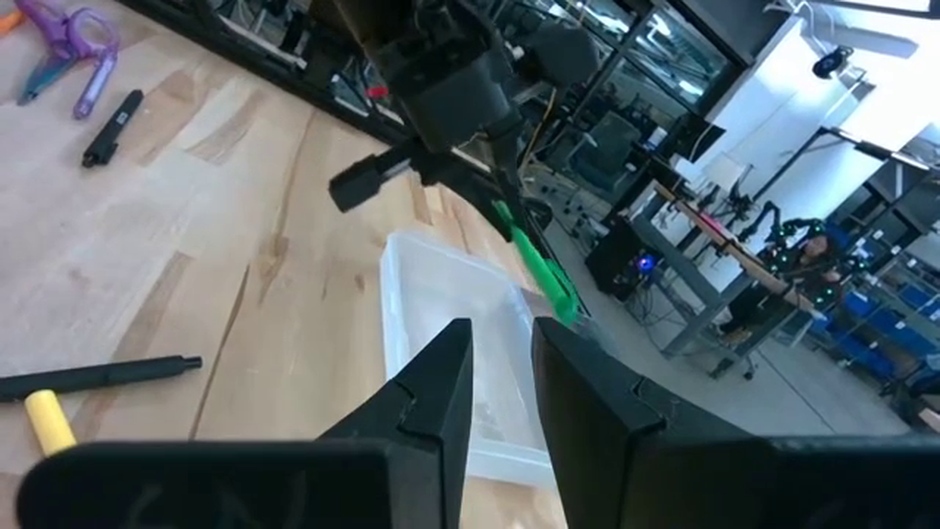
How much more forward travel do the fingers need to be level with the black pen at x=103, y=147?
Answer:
roughly 23.5 cm
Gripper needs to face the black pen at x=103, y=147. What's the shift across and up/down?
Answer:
left: 25.9 cm; up: 1.6 cm
